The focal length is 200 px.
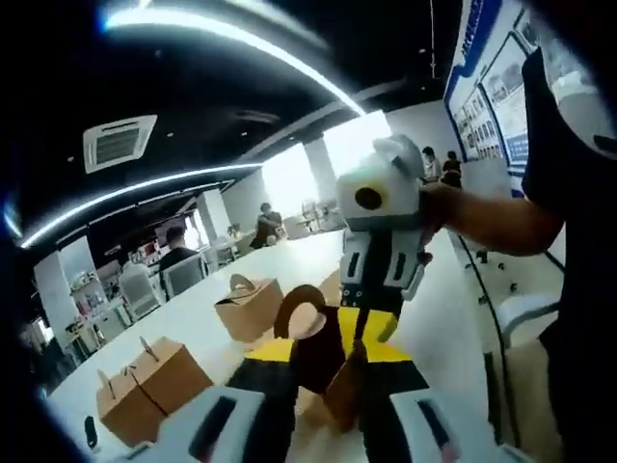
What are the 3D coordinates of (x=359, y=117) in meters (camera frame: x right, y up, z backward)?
(0.781, 2.843, -3.728)

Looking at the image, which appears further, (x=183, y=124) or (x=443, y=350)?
(x=183, y=124)

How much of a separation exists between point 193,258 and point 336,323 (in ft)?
5.481

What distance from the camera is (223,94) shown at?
180.3 cm

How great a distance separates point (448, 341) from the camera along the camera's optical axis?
0.623 ft

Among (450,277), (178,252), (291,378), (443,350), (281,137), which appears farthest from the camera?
(281,137)

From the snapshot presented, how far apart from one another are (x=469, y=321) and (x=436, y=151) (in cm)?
418.3

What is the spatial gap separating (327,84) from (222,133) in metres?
1.958

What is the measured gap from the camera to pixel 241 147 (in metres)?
3.747

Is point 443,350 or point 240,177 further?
point 240,177

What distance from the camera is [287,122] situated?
3548 millimetres

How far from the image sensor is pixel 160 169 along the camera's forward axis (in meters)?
2.644

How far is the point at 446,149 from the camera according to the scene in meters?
3.123

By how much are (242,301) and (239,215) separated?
5.911 m

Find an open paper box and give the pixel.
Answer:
[323, 352]

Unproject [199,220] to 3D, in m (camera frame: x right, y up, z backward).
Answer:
(-3.552, 0.788, -5.017)

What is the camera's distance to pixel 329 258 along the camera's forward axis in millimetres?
657

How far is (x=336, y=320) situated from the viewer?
171mm
